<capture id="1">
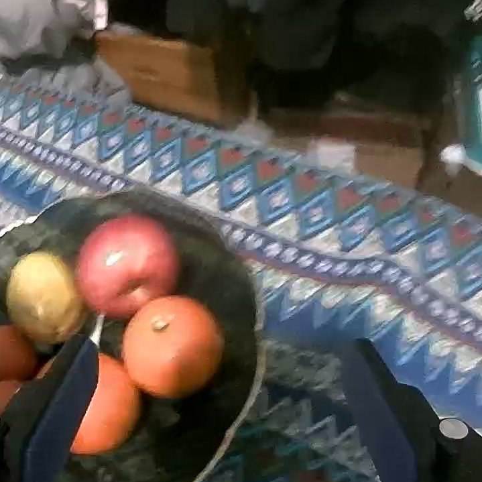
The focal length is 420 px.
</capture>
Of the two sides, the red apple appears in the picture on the left.
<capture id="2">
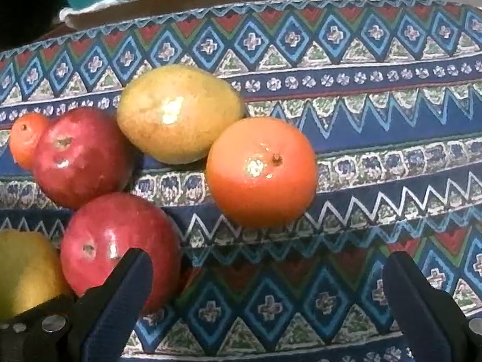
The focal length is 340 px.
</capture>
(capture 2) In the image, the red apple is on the left.
